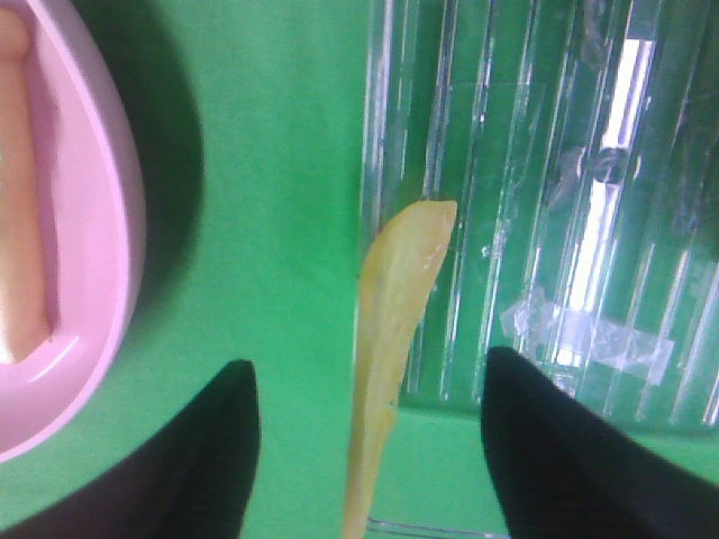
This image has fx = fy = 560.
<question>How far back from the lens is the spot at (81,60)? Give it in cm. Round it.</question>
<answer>Approximately 14 centimetres.</answer>
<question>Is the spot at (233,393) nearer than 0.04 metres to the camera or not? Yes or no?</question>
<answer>No.</answer>
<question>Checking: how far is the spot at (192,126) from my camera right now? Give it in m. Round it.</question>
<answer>Approximately 0.17 metres.</answer>
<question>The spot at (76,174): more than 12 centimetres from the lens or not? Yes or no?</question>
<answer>Yes.</answer>
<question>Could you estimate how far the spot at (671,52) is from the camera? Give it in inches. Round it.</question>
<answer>Approximately 6 inches.</answer>
